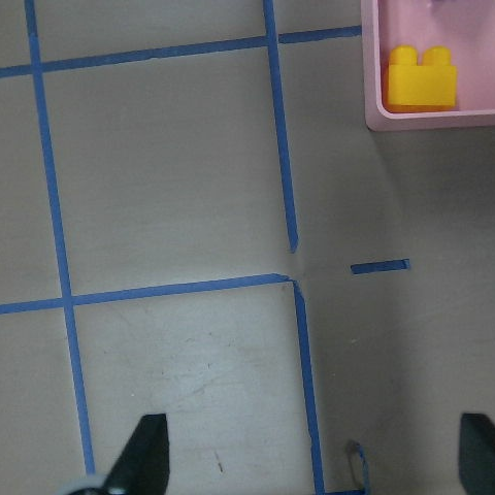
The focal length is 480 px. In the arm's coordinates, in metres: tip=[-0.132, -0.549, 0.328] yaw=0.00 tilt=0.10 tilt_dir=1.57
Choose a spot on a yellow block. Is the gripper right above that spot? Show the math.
Yellow block: pixel (414, 88)
Spot straight below the gripper: (295, 300)
Gap right in the image ≈ 0.115 m
Gap up in the image ≈ 0.202 m
Image right, in the arm's axes = (cos(yaw), sin(yaw)) = (cos(0.00), sin(0.00)) = (1.000, 0.000)
Image up, in the arm's axes = (-sin(yaw), cos(yaw)) = (0.000, 1.000)
Move = gap right × image right + gap up × image up = 0.115 × (1.000, 0.000) + 0.202 × (0.000, 1.000) = (0.115, 0.202) m
New position = tip + move = (-0.132, -0.549) + (0.115, 0.202) = (-0.017, -0.347) m
Distance to move = √(0.115² + 0.202²) = 0.232 m
Lined up (within 0.02 m)? 0.232 ≥ 0.02, so no
